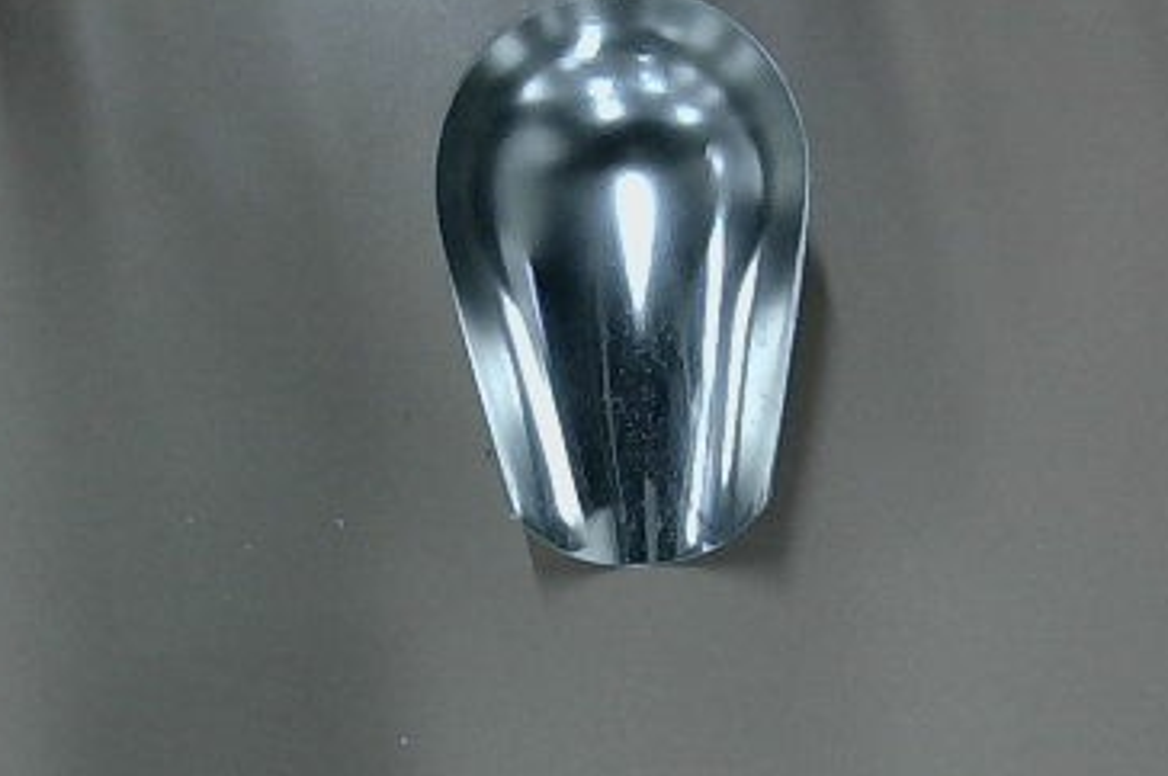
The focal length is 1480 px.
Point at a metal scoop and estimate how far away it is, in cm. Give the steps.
Pixel: (620, 145)
Edge pixels: (438, 171), (807, 171)
Span in pixels = 807 - 438 = 369 px
Actual span: about 9.5 cm
Distance from the camera = focal length * actual span / span in pixels = 1480 * 9.5 / 369 = 38.1 cm
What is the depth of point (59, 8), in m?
0.44
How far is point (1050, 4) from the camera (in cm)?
41.5
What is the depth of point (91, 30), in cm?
43.5
